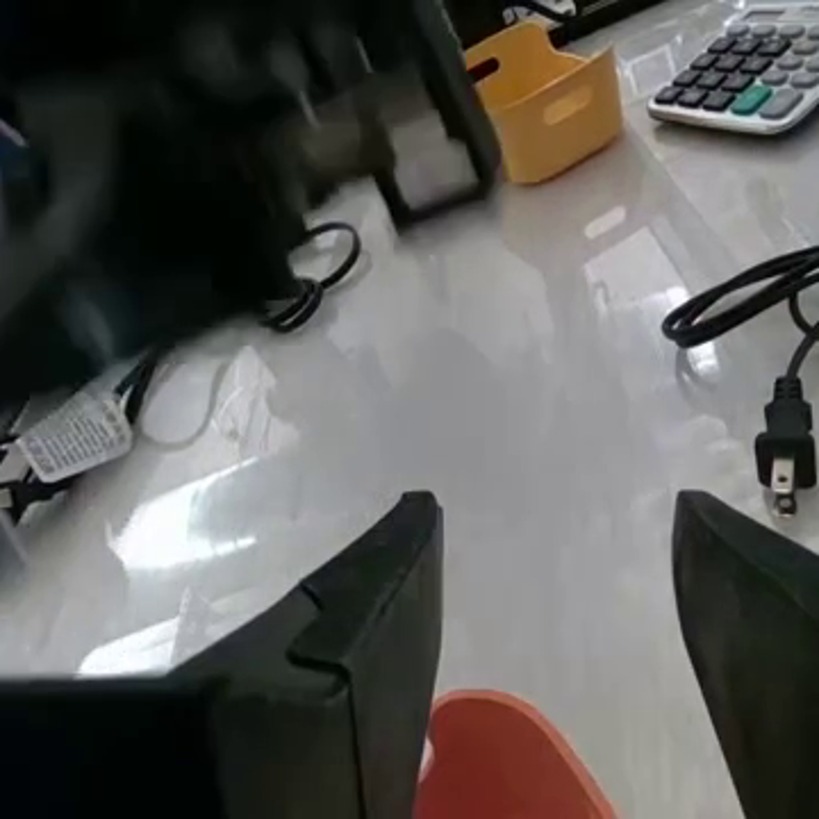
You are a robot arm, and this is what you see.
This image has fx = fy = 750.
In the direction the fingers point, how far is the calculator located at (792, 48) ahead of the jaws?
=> 41 centimeters ahead.
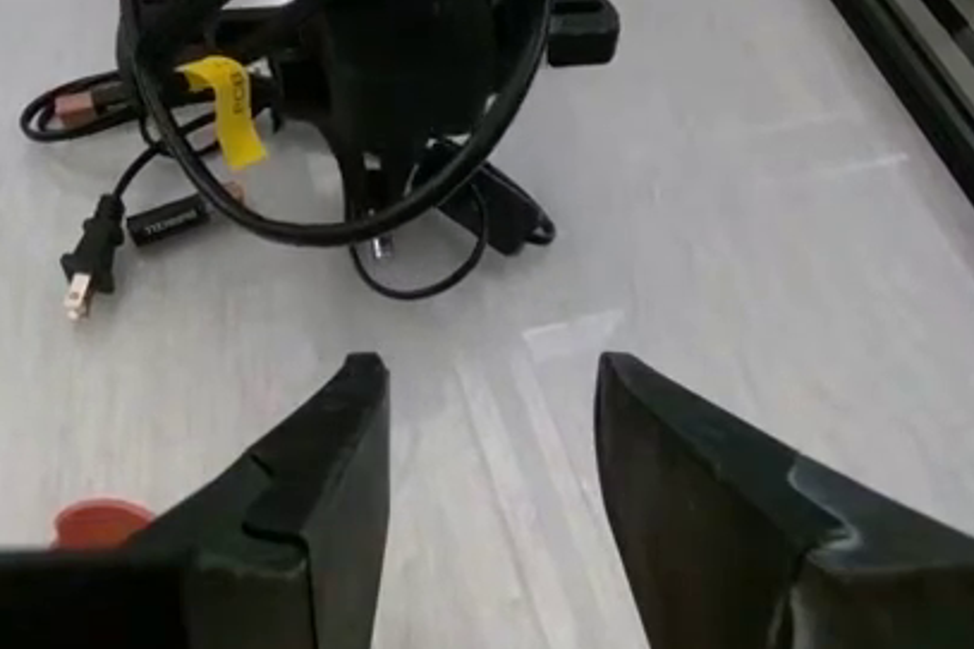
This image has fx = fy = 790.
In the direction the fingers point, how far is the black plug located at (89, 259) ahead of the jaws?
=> 20 centimeters ahead.
